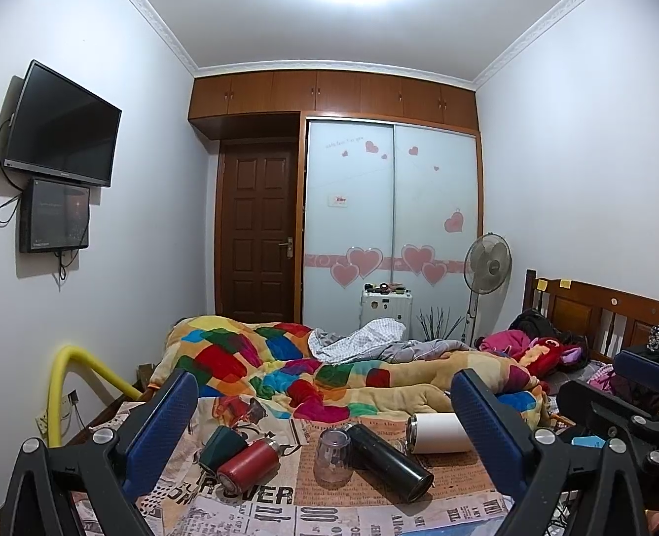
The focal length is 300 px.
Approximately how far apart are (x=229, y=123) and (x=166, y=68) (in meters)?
0.86

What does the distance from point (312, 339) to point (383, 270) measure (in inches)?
49.58

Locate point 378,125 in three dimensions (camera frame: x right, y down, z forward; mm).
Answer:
(410, -1209, 2346)

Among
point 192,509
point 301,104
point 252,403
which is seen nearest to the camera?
point 192,509

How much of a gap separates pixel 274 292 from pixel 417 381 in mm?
2308

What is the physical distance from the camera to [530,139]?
5.281ft

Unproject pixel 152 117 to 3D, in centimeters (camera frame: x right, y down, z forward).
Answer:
(-123.3, -108.4, 168.4)

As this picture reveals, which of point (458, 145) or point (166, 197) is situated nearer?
point (166, 197)

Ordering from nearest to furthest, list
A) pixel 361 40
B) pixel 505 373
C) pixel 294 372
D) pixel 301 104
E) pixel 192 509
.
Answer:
pixel 192 509 < pixel 505 373 < pixel 294 372 < pixel 361 40 < pixel 301 104

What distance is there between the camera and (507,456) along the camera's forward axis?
0.221ft

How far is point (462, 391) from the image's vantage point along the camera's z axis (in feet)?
0.34

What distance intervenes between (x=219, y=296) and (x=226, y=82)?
84.94 inches

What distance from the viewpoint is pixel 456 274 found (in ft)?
7.96

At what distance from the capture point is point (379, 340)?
1.22 m

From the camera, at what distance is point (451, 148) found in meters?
2.35

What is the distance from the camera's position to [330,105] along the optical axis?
2289 millimetres

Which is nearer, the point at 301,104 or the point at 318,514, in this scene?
the point at 318,514

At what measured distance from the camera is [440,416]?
1.692 feet

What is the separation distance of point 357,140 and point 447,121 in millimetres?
847

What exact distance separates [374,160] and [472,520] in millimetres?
2425

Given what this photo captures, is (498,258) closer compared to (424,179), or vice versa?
(498,258)

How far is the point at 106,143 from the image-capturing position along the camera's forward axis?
1153 mm

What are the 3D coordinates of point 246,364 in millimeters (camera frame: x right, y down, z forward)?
(-288, 334, 995)
